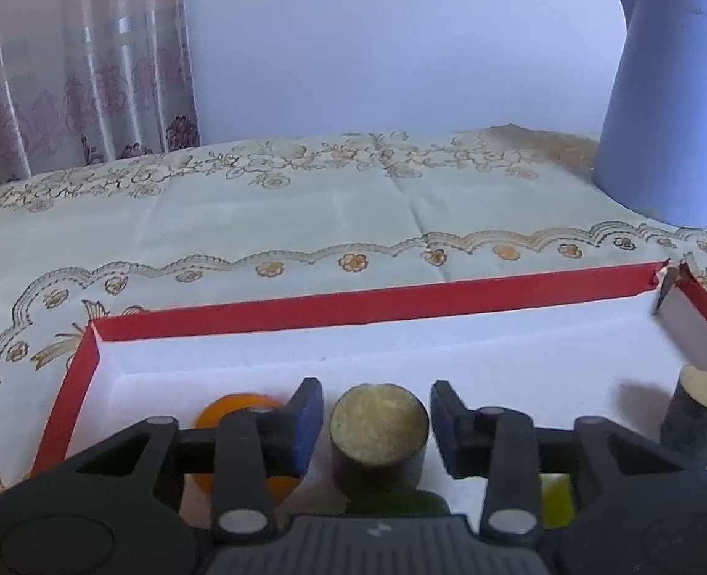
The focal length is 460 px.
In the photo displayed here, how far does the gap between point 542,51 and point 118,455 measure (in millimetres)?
1018

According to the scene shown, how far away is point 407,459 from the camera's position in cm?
13.3

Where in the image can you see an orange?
(251, 400)

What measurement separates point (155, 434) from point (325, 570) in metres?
0.053

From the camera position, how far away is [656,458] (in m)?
0.071

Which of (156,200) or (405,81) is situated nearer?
(156,200)

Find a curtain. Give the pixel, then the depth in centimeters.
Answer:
(34, 29), 60.9 centimeters

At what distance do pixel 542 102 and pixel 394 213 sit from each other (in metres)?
0.754

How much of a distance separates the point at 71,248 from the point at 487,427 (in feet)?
1.102

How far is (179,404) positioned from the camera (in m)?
0.195

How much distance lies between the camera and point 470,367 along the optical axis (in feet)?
0.693

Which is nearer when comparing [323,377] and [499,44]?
[323,377]

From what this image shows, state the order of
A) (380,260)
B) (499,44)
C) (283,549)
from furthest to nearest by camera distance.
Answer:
(499,44)
(380,260)
(283,549)

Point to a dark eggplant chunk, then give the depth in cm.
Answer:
(378, 437), 13.8 cm

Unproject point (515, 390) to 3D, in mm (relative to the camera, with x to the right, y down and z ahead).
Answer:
(74, 48, 200)

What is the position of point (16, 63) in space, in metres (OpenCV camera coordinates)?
(-0.625, -0.400, 0.596)

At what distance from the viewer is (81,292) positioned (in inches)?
10.55

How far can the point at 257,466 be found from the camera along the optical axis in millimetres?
78

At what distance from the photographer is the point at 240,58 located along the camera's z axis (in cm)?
100.8

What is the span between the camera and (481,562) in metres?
0.052
